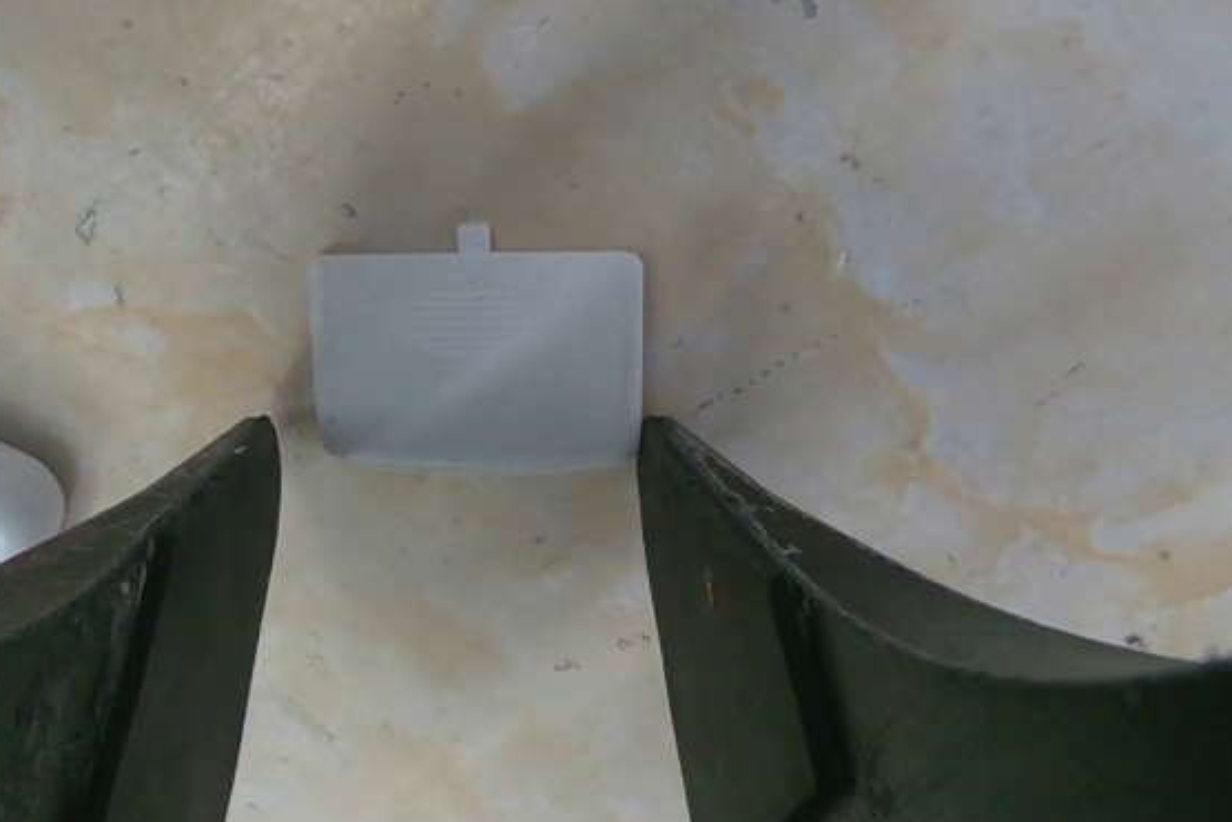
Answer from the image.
### is the loose cover seen at (475, 333) over 2cm wide
Yes

### From this vantage point, how far off is the loose cover seen at (475, 333), in cm? Roughly is fine.
Roughly 14cm

